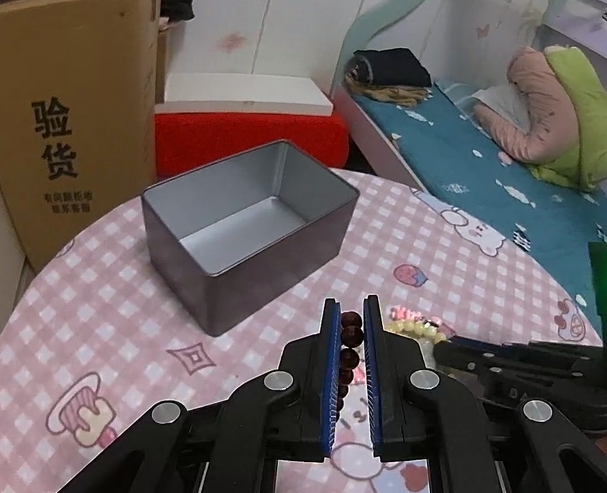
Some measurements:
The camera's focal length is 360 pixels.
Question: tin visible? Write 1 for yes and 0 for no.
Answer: 1

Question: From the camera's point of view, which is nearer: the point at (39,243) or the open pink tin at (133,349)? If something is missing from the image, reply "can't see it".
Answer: can't see it

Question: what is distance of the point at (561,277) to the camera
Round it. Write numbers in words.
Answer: Eighty-two centimetres

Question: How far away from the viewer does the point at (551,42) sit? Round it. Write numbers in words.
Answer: One hundred forty-five centimetres

